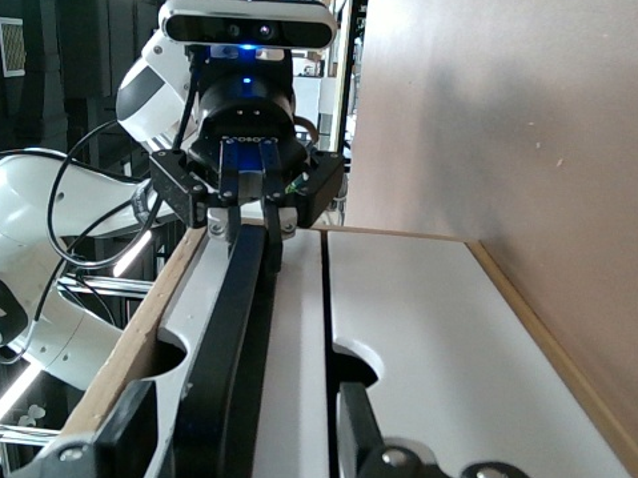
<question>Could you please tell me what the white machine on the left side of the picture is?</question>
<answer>A robot arm</answer>
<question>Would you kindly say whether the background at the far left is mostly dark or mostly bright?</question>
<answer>Mostly dark</answer>
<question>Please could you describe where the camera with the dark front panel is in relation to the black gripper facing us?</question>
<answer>The camera is above the black gripper.</answer>
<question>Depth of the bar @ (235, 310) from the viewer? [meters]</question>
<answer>0.193</answer>
